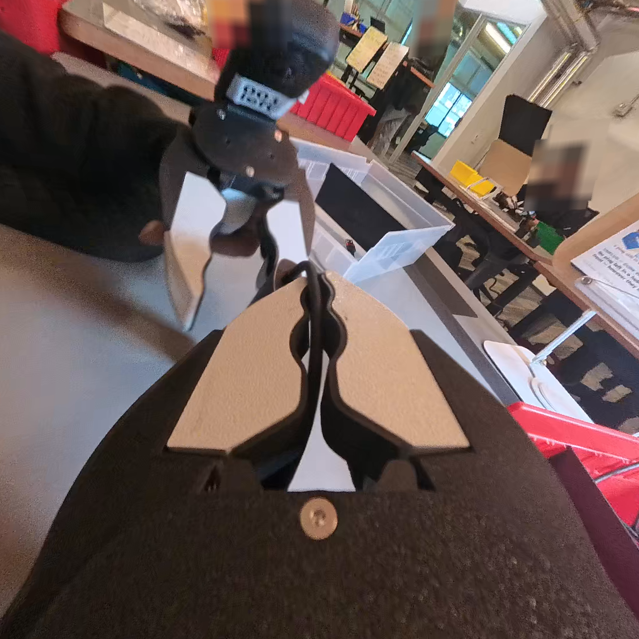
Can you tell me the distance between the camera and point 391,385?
0.258 feet

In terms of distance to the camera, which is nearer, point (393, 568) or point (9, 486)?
point (393, 568)

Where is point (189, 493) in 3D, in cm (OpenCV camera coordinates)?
(-2.3, 3.1, 5.8)

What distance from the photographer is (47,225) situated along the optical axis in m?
0.24

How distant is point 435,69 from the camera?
2930mm

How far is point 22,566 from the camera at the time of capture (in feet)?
0.46

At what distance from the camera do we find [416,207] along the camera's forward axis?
582 millimetres

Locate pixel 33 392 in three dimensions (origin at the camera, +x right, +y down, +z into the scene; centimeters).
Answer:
(-16.2, 4.0, 17.9)

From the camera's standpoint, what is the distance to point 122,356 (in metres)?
0.22

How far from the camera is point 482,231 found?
5.883 ft

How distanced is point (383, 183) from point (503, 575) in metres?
0.65

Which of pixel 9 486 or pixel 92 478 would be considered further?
pixel 9 486

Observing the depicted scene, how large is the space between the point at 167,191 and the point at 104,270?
12.7 centimetres

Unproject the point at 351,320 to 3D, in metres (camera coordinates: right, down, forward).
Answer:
(0.010, 0.000, 0.100)

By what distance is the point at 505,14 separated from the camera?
4022mm

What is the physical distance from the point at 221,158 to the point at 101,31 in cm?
57.4

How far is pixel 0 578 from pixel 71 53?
768 mm

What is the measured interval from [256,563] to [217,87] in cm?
25.2

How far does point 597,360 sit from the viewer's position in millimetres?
1861

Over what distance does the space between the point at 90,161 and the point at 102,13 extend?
0.59 metres
